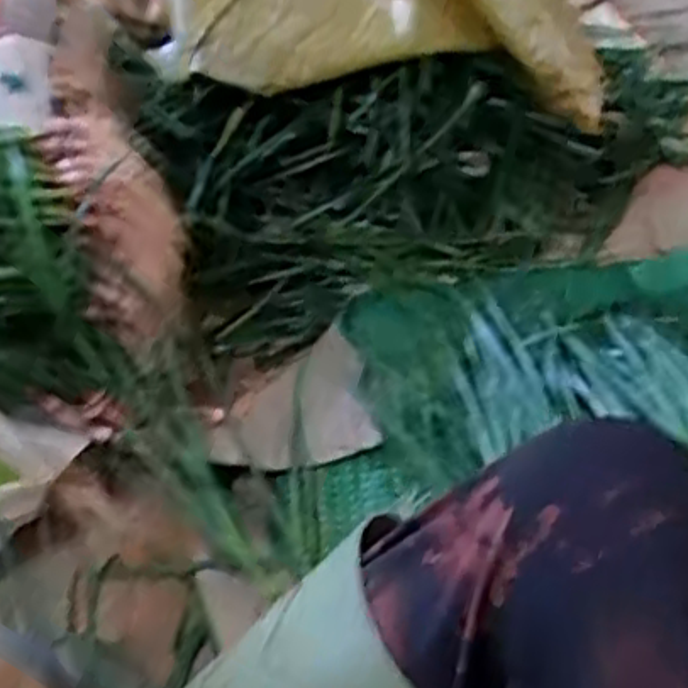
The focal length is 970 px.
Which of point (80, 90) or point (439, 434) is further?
point (80, 90)

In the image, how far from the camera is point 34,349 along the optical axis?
87.6 cm

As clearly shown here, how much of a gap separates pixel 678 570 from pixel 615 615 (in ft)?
0.105

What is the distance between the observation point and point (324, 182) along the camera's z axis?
109.0 centimetres

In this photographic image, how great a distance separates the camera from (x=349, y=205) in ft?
3.515

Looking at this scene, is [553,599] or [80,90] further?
[80,90]

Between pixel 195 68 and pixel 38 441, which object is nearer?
pixel 38 441

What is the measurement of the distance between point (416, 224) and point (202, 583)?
45.4cm

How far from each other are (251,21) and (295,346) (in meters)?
0.359

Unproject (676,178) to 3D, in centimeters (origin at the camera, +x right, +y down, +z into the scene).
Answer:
(42.1, -20.8, 122.9)

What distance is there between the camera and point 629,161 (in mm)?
1213

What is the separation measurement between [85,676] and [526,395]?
0.434m

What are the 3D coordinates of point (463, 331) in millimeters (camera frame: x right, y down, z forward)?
(117, -12, 950)

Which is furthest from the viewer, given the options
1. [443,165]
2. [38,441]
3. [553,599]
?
[443,165]

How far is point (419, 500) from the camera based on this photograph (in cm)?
85.9

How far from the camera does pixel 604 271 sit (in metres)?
1.080

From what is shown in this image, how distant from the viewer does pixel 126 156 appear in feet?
3.166

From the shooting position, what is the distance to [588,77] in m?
1.046

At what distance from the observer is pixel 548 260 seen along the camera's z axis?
109.0 centimetres

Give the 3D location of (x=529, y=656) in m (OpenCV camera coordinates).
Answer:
(0.083, 0.140, 0.431)

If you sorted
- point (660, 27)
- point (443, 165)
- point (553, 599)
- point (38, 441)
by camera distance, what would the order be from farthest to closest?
point (660, 27)
point (443, 165)
point (38, 441)
point (553, 599)

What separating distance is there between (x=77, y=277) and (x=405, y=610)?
0.499 m

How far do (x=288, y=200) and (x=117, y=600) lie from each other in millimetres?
483
